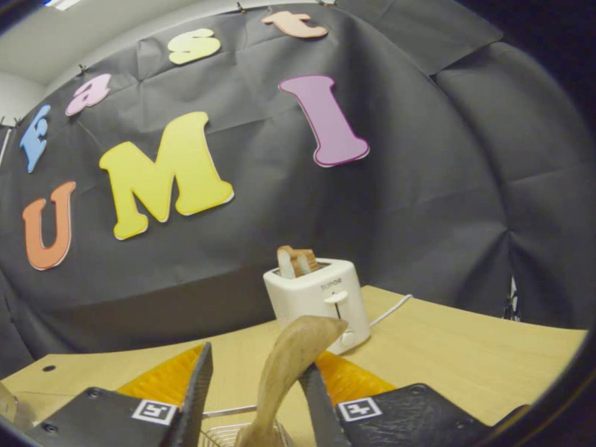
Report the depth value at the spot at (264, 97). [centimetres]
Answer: around 59.8 cm
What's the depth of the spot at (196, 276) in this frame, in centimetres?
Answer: around 55.1 cm
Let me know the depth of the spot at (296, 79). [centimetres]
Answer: around 59.8 cm
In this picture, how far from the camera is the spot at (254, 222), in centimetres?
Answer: around 57.4 cm
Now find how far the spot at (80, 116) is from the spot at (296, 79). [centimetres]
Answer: around 76.4 cm
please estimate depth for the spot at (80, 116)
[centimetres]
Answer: around 55.1 cm
